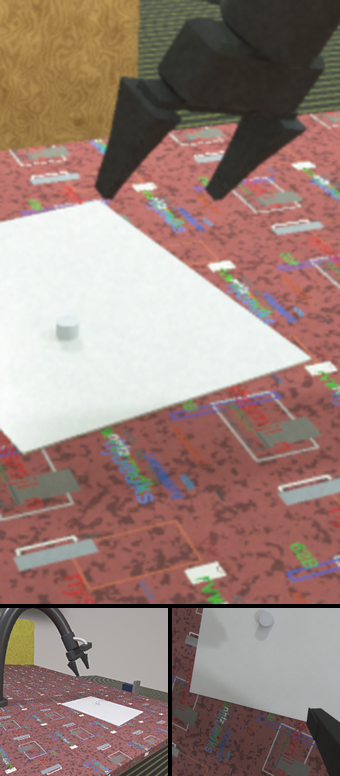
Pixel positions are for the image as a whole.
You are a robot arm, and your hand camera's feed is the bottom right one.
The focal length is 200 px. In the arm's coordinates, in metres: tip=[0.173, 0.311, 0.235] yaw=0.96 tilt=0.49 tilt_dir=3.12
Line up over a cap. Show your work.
Cap: at (267, 620)
Where the gripper would land: (267, 693)
Gap right in the picture ≈ 0.004 m
Gap up in the picture ≈ 0.088 m
Picture right, in the arm's axes = (cos(yaw), sin(yaw)) = (cos(0.96), sin(0.96)) = (0.574, 0.819)
Picture up, in the arm's axes = (-sin(yaw), cos(yaw)) = (-0.819, 0.574)
Move = gap right × picture right + gap up × picture up = 0.004 × (0.574, 0.819) + 0.088 × (-0.819, 0.574) = (-0.070, 0.054) m
New position = tip + move = (0.173, 0.311) + (-0.070, 0.054) = (0.103, 0.365) m
Distance to move = √((-0.070)² + 0.054²) = 0.088 m
Lined up before moving (within 0.02 m)? 0.088 ≥ 0.02, so no
